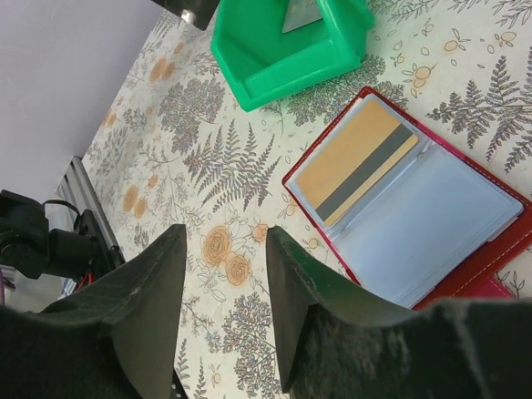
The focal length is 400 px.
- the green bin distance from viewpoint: 32 cm
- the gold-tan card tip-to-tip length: 9 cm
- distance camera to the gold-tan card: 28 cm
